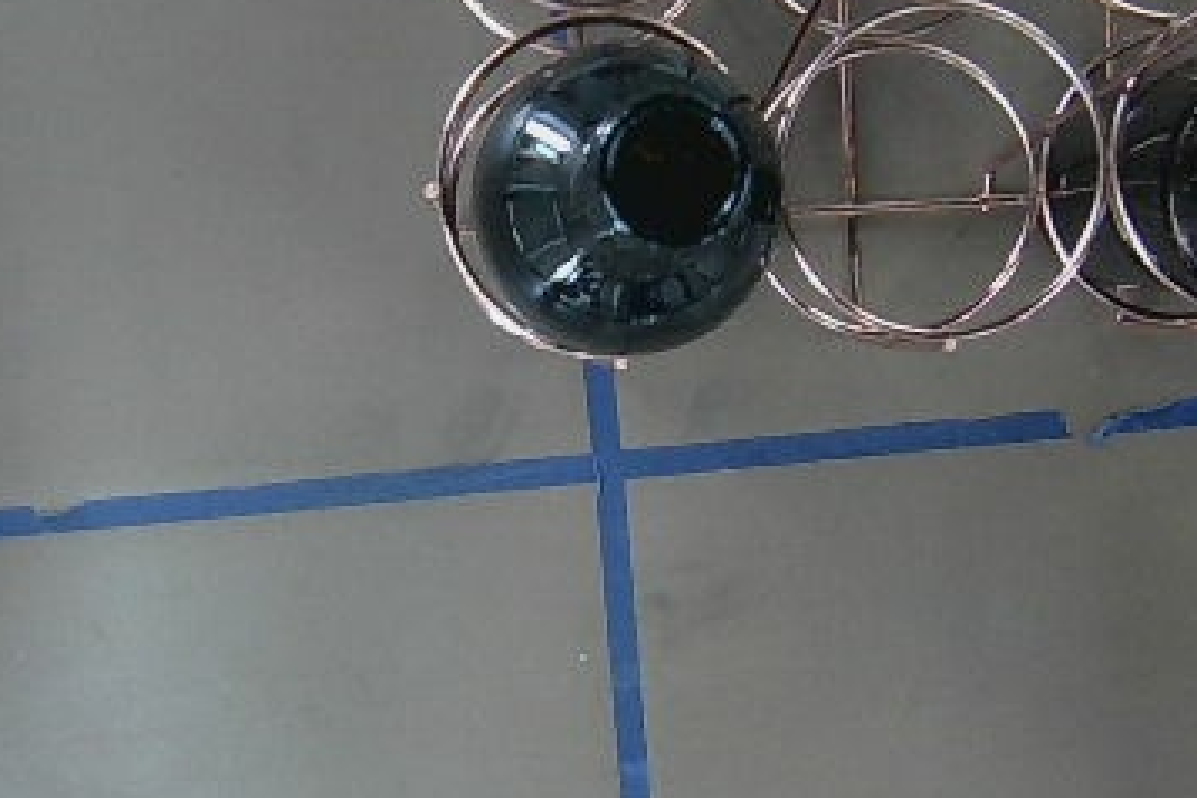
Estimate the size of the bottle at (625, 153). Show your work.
Physical span ≈ 6.9 cm
Endpoints: (625, 45), (625, 353)
Apparent span = 353 − 45 = 308 px
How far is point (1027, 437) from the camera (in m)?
0.518
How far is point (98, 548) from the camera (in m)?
0.512
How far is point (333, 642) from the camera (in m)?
0.518
